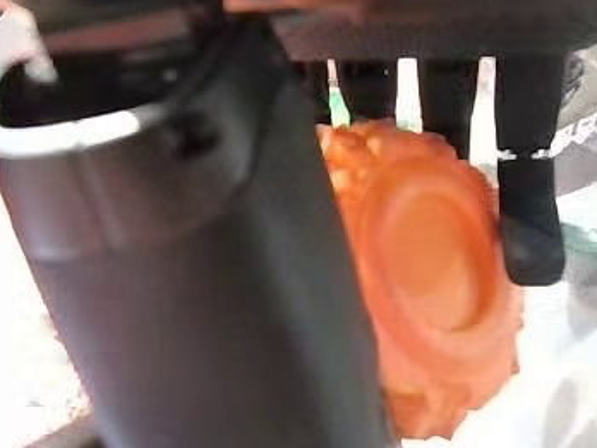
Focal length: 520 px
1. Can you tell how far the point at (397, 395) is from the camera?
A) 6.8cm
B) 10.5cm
B) 10.5cm
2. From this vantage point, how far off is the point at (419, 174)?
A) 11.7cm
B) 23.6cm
A) 11.7cm
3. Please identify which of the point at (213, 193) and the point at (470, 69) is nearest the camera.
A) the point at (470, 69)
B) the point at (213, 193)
B) the point at (213, 193)
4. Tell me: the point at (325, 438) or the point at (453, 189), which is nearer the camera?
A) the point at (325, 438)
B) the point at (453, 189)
A) the point at (325, 438)
